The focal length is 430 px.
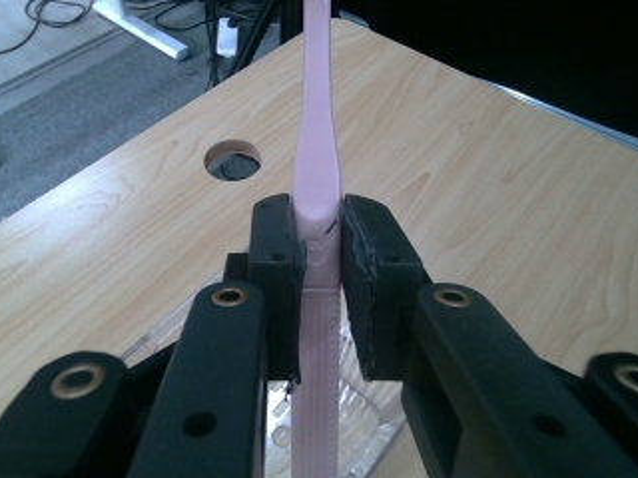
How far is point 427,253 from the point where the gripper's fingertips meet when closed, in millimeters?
224

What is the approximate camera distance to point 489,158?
15.17 inches

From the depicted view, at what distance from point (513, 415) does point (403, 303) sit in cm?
3.1

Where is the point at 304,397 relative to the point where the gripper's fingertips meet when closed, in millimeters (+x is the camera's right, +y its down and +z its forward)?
(-6, 35, -12)

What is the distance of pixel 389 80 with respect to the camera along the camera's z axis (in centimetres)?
43.9

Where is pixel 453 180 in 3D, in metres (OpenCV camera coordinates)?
(0.111, -0.049, 0.367)

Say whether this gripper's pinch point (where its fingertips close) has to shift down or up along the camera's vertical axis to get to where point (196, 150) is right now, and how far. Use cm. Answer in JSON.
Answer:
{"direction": "up", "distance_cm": 7.8}

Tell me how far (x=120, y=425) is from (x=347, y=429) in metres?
0.210

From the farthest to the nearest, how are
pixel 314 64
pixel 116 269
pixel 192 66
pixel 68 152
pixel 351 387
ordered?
pixel 192 66, pixel 68 152, pixel 116 269, pixel 351 387, pixel 314 64

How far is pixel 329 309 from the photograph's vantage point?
0.101m

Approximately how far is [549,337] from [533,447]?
27.5 cm

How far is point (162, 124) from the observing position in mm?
380

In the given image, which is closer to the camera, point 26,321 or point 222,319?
point 222,319

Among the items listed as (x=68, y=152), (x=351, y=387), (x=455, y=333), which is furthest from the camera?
(x=68, y=152)

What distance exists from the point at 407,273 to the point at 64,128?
54.18 inches

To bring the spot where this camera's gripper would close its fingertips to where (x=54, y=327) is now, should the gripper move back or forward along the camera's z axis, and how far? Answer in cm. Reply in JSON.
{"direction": "forward", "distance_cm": 15.5}

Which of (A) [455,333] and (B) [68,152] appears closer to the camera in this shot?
(A) [455,333]

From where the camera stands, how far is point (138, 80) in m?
1.337

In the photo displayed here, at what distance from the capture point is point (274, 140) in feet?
1.241

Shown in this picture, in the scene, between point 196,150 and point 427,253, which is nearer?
point 427,253

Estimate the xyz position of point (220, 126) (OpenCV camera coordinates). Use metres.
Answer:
(-0.089, -0.101, 0.383)

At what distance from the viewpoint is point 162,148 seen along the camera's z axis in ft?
1.192

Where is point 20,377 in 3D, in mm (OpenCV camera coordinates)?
(-180, 84, 248)

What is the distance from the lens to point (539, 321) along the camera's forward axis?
298 millimetres

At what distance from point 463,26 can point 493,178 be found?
15.55 inches

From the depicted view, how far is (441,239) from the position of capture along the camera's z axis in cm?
33.1

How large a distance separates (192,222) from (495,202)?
0.240 meters
